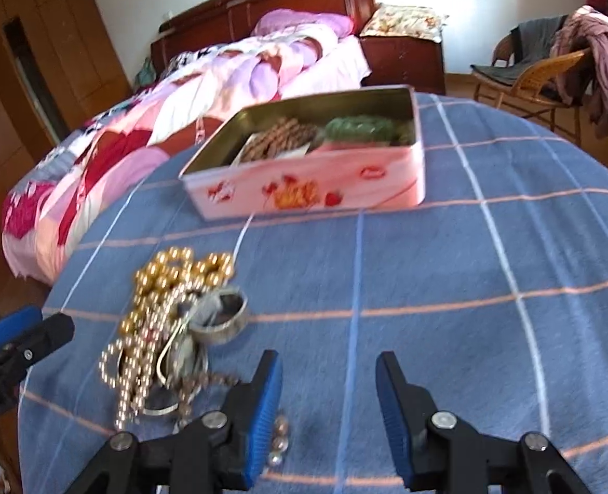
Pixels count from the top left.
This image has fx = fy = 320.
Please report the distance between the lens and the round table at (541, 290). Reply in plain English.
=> Roughly 140 mm from the viewpoint.
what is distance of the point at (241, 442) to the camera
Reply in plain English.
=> Roughly 67 mm.
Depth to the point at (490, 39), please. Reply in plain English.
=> It's about 1658 mm away.
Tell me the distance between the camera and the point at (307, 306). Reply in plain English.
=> Maybe 181 mm.
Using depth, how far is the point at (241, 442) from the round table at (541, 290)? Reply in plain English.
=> Somewhere around 168 mm.
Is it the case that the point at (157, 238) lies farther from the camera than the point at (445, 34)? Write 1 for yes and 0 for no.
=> 0
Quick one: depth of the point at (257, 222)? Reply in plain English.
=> The depth is 254 mm.
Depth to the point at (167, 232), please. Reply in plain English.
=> That's 283 mm.
